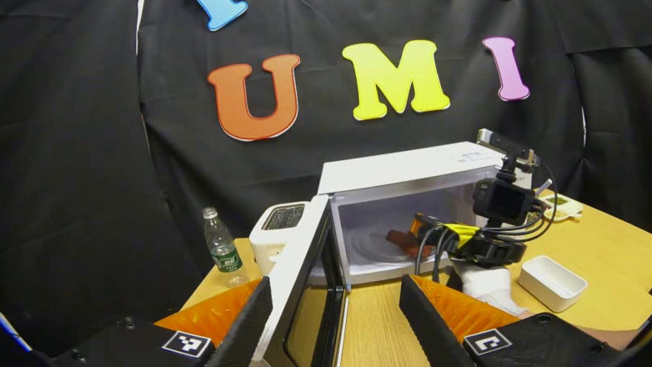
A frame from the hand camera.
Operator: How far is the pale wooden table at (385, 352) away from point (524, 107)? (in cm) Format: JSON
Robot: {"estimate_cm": 100}
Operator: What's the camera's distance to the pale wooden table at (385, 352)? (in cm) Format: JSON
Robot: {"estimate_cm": 31}
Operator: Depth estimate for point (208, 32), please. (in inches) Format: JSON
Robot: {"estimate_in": 27}
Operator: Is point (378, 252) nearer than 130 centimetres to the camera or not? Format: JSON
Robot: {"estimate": true}
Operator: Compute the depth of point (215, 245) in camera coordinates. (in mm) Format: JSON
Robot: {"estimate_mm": 477}
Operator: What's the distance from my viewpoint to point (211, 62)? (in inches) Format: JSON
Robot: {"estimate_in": 28}
